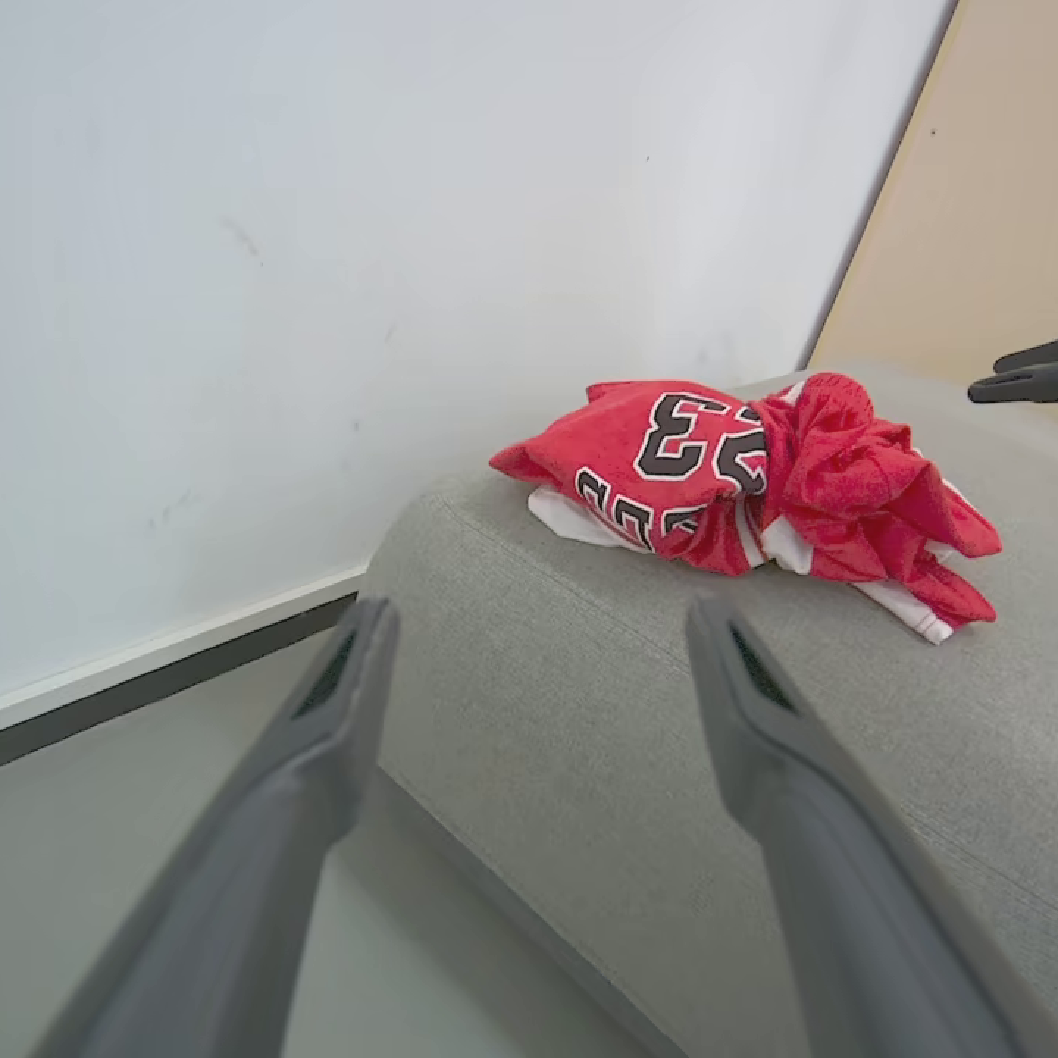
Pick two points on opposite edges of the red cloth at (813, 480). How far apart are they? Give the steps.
True size ≈ 25.9 cm
Opposite edges: (553, 423), (985, 519)
Size in pixels = √((985 − 553)² + (519 − 423)²) = 443 px
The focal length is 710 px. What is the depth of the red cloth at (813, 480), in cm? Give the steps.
Distance = focal length × true size / size in pixels = 710 × 25.9 / 443 = 41.5 cm
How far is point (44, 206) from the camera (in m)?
0.433
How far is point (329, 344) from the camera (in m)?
0.650
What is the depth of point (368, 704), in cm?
8.9
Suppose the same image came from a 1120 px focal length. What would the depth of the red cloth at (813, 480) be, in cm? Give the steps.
Distance = focal length × true size / size in pixels = 1120 × 25.9 / 443 = 65.5 cm
